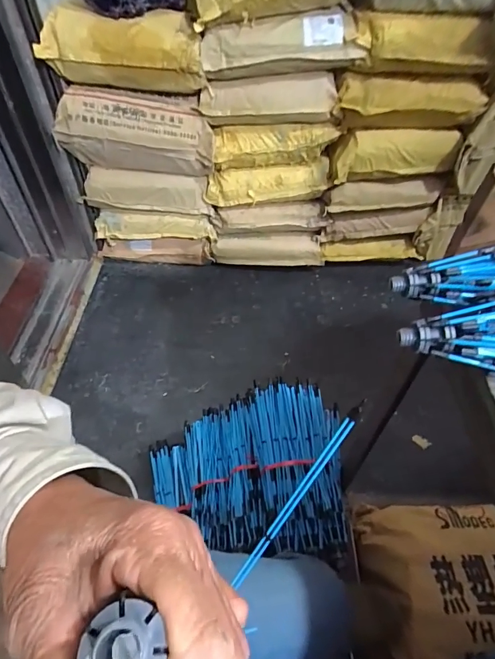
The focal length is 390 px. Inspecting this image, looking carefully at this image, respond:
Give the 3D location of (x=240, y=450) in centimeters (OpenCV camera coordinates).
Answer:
(-1.4, 23.8, 76.0)

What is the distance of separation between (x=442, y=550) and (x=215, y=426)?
19.30 inches

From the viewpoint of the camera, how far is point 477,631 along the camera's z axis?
63.0 cm

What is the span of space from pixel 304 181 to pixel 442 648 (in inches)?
46.24

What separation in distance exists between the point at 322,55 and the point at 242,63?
0.211 meters

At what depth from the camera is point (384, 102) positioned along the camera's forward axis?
3.575 feet

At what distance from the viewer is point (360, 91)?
1071 mm

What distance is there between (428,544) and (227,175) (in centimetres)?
112.9

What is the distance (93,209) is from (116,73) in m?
0.428

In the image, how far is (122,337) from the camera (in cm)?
128.8

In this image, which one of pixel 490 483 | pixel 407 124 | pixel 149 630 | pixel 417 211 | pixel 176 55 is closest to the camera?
pixel 149 630

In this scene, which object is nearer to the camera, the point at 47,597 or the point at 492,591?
the point at 47,597

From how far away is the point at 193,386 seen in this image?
1139mm

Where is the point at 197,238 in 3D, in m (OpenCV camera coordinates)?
(-0.179, -0.325, 1.386)

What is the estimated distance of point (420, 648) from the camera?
641 mm

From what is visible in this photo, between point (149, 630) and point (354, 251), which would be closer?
point (149, 630)

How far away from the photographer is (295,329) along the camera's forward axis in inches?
51.46

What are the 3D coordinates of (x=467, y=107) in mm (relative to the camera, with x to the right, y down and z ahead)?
(623, -629, 1098)

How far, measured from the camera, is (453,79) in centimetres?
105.2

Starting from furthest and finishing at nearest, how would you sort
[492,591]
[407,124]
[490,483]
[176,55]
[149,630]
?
[407,124] → [176,55] → [490,483] → [492,591] → [149,630]

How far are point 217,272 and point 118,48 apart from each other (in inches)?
28.08

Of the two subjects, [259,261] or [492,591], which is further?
[259,261]

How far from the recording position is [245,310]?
4.441ft
